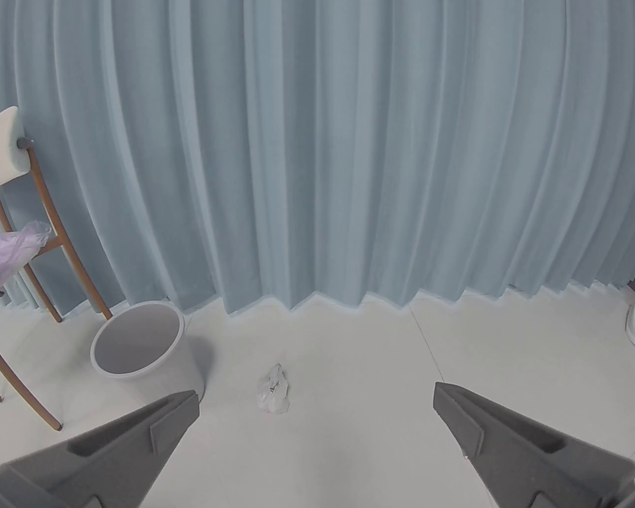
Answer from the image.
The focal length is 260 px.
In this image, the depth of the spot at (226, 271) is roughly 29.4 inches.
The range from the camera to the spot at (512, 359) is 25.0 inches.
The photo places the spot at (348, 431) at a depth of 20.3 inches.
The distance separating the spot at (527, 128) and the spot at (257, 337) is roughly 40.2 inches.
Along the camera's viewing axis, the spot at (257, 337) is 30.3 inches out.
The scene depth at the spot at (527, 128) is 22.1 inches.
The real-world distance between the spot at (512, 359) and the spot at (386, 437) is approximately 18.8 inches.
